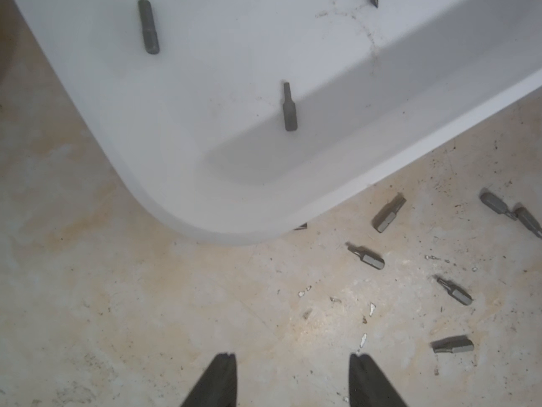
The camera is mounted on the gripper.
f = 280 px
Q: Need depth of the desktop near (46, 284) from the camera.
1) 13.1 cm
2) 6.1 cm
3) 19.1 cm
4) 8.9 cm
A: 3)
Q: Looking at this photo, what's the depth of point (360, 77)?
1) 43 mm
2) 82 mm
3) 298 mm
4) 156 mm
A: 4)
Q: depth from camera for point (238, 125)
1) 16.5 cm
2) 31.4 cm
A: 1)
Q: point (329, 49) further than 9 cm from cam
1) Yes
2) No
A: 1)
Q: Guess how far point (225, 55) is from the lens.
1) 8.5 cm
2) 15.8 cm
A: 2)
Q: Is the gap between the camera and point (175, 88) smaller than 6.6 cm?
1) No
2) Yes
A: 1)
